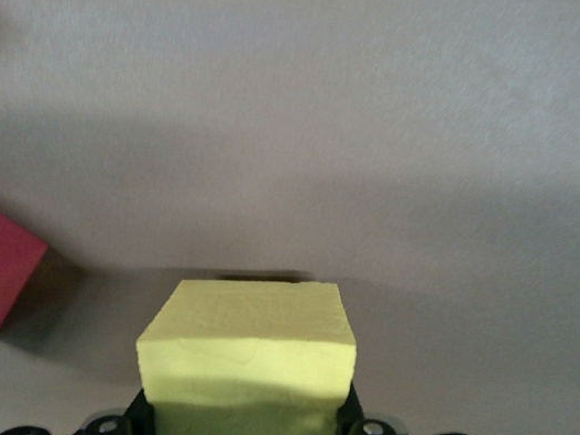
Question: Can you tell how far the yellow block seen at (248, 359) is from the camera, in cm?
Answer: 12.0

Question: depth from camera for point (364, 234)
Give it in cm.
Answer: 19.1

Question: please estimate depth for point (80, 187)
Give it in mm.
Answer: 184

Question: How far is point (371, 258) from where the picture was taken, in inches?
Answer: 7.6

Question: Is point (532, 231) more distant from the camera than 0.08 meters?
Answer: yes

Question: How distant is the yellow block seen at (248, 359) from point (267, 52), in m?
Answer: 0.119

